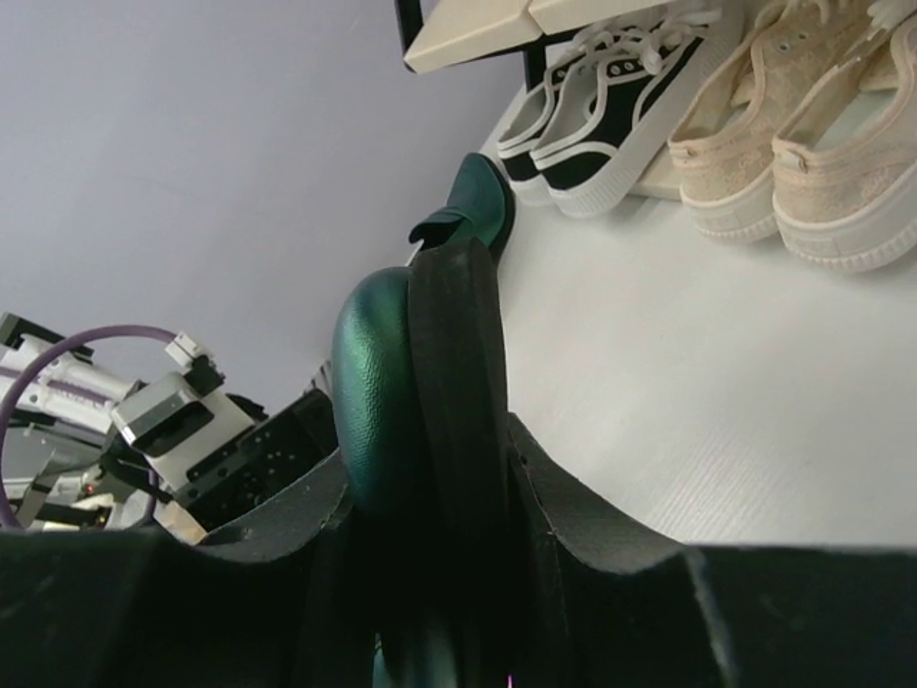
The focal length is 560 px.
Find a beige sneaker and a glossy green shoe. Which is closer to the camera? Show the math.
Beige sneaker: at (846, 165), depth ≈ 29.2 cm
Glossy green shoe: at (479, 211), depth ≈ 71.3 cm
Compare the depths: 29.2 < 71.3
Closer to the camera: beige sneaker
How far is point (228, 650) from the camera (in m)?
0.029
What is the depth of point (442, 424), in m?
0.085
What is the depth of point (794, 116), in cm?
32.3
